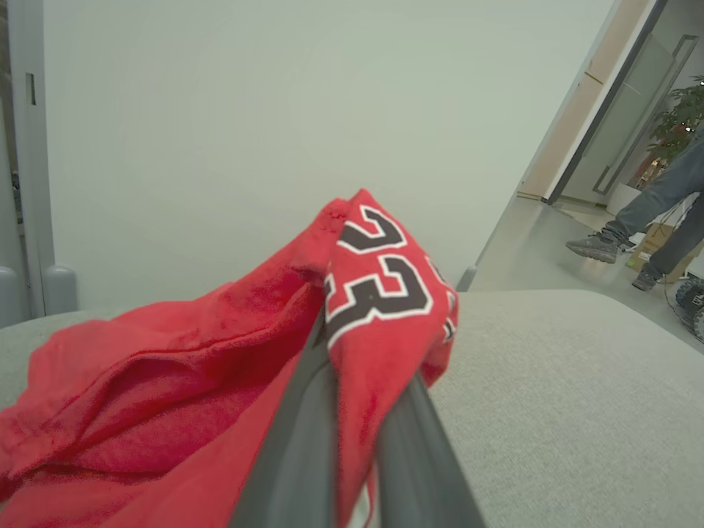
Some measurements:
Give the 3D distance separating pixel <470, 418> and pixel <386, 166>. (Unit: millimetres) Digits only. 495
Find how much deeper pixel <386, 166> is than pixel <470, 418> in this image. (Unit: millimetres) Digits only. 370
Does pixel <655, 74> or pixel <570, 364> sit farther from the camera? pixel <655, 74>
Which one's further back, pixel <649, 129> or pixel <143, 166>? pixel <649, 129>
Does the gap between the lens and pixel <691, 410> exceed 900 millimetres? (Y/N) N.
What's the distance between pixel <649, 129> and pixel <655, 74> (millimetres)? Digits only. 637
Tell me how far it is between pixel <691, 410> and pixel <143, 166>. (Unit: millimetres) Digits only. 816
